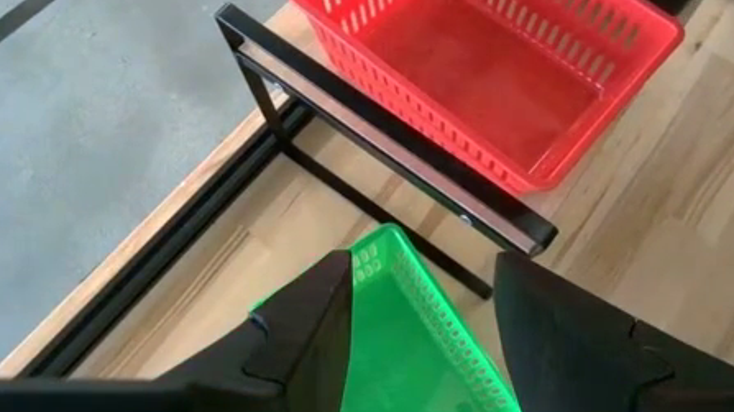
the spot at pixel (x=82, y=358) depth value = 387 mm
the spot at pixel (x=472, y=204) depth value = 245 mm
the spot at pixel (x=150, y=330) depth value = 394 mm
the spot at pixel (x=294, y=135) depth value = 446 mm
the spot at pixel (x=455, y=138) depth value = 235 mm
